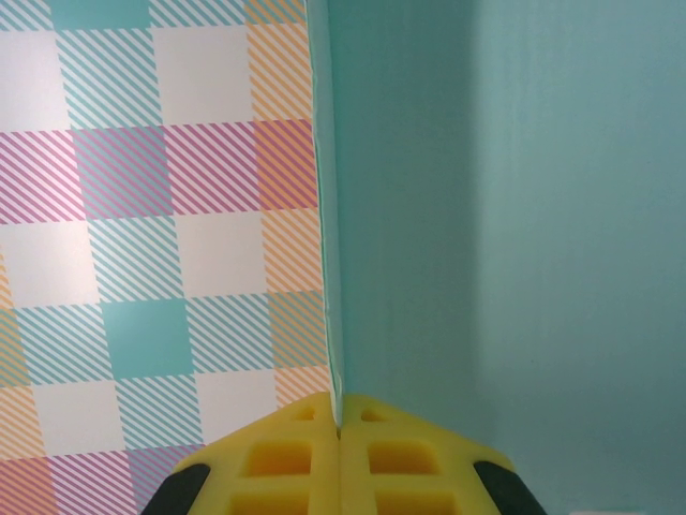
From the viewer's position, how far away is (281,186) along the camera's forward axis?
0.43 meters

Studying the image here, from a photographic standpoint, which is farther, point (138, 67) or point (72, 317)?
point (72, 317)

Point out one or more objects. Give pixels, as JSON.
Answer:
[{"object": "paper box", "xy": [515, 215]}]

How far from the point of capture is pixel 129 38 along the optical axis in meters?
0.39

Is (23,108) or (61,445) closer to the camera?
(23,108)

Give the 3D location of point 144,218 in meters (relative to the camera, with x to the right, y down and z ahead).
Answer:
(-0.197, -0.041, 0.427)

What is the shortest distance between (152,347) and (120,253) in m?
0.11

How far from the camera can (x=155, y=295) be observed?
44.5cm

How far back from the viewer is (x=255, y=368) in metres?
0.47

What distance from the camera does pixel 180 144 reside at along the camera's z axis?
16.31 inches

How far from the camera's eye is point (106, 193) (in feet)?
1.38

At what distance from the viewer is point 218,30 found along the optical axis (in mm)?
395

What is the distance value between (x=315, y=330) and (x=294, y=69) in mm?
268

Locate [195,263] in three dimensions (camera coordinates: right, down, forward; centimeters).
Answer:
(-14.8, 0.5, 43.9)

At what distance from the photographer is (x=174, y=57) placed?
1.305ft

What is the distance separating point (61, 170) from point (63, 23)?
13.5 cm

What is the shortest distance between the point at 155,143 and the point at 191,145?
35mm
